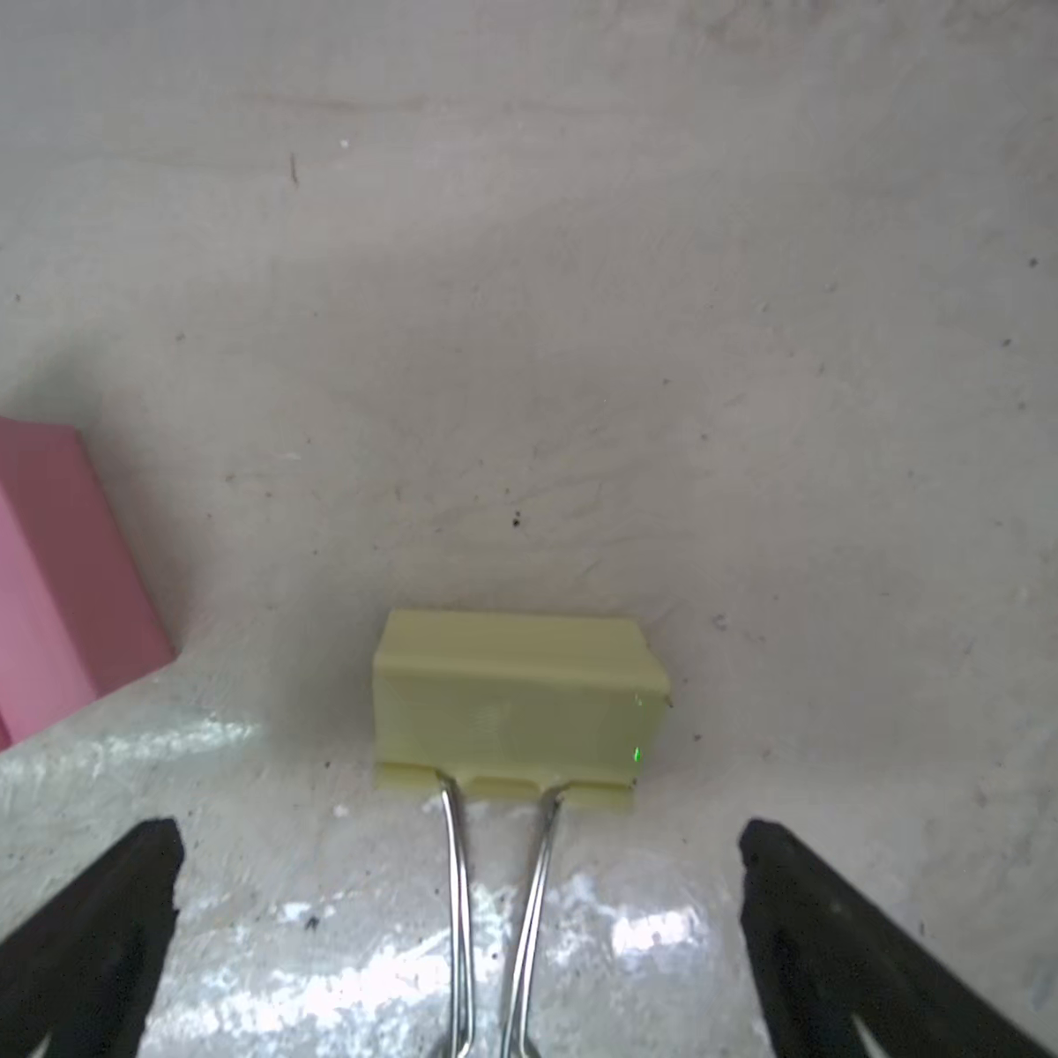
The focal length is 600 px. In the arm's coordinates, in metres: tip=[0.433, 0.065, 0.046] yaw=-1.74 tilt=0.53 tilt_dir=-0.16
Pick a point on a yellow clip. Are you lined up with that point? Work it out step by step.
Yellow clip: at (516, 699)
Going straight down, the gripper lands at: (462, 796)
Offset right in the image ~ 0.008 m
Offset up in the image ~ 0.023 m
Image right, in the arm's axes = (cos(yaw), sin(yaw)) = (cos(-1.74), sin(-1.74)) = (-0.168, -0.986)
Image up, in the arm's axes = (-sin(yaw), cos(yaw)) = (0.986, -0.168)
Move = offset right * image right + offset up * image up = 0.008 * (-0.168, -0.986) + 0.023 * (0.986, -0.168) = (0.021, -0.012) m
Target = tip + move = (0.433, 0.065) + (0.021, -0.012) = (0.454, 0.053) m
Length of the move = sqrt(0.021**2 + (-0.012)**2) = 0.024 m
Lined up (within 0.02 m)? 0.024 >= 0.02, so no
